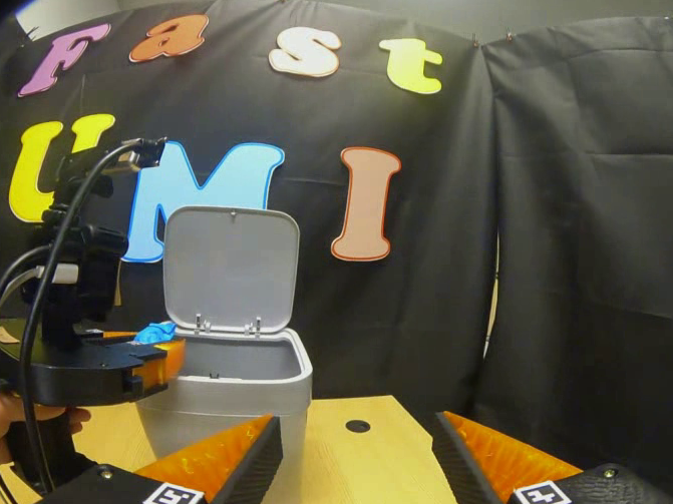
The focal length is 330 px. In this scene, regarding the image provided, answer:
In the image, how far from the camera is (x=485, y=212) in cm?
76.8

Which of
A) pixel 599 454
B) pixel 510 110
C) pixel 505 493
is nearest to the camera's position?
pixel 505 493

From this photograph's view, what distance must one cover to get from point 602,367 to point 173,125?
3.684 ft

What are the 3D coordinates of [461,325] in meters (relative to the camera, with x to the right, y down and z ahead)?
(0.341, 0.221, 0.793)

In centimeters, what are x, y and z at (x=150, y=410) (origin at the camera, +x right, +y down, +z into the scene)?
(-19.8, 17.7, 25.0)

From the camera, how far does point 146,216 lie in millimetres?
596

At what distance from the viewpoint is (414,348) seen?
0.809 meters

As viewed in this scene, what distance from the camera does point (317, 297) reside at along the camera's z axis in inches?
28.93

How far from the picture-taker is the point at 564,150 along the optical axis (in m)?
0.594

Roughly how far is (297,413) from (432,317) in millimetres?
595

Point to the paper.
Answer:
(153,332)

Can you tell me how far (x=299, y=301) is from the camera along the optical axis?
0.718 m

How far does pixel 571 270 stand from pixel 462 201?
0.349 metres

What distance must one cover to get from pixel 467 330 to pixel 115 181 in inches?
38.52

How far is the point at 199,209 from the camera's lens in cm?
41.0

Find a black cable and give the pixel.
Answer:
(33, 315)

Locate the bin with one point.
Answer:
(229,405)

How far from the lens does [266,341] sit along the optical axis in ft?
1.498

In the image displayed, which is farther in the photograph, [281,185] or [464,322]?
[464,322]

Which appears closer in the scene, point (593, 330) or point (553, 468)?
point (553, 468)

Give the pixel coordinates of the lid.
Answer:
(229,265)
